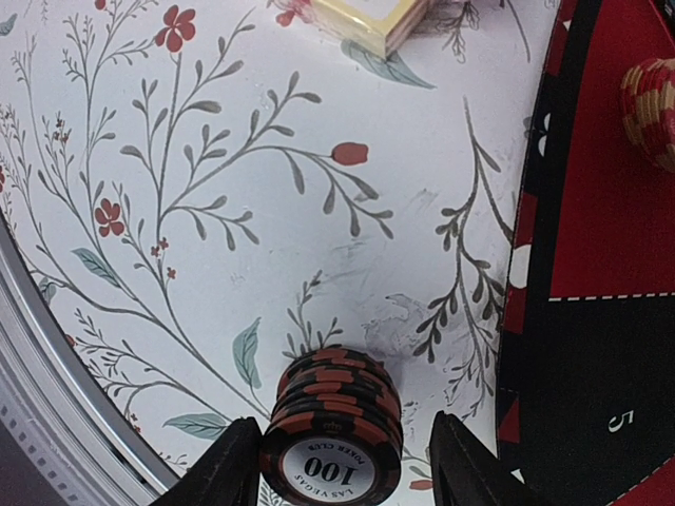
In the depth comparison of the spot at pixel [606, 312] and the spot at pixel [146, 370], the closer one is the spot at pixel [606, 312].
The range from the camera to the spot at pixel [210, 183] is 11.4 cm.
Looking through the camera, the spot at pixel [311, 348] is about 12.0 cm away.
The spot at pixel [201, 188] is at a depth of 11.5 cm.
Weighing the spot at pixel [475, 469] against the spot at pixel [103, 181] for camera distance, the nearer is the spot at pixel [475, 469].
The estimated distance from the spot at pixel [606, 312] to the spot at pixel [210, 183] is 14.6 cm.
